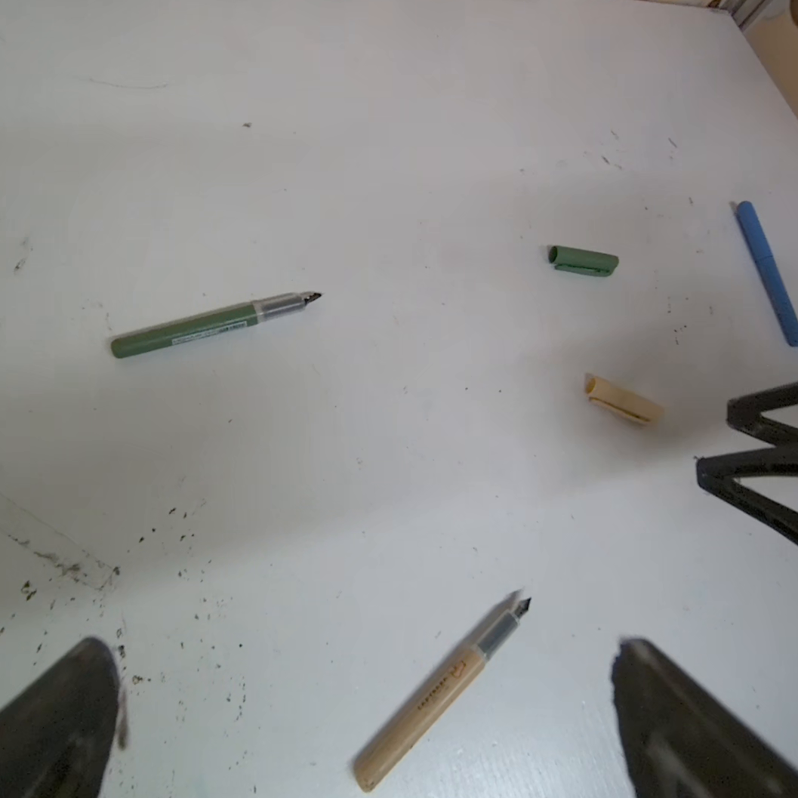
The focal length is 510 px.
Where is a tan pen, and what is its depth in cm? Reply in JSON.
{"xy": [439, 694], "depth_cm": 25.3}
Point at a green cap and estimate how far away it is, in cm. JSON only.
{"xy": [582, 258], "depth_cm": 38.9}
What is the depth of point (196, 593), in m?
0.247
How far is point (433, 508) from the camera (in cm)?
29.5
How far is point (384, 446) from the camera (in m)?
0.301
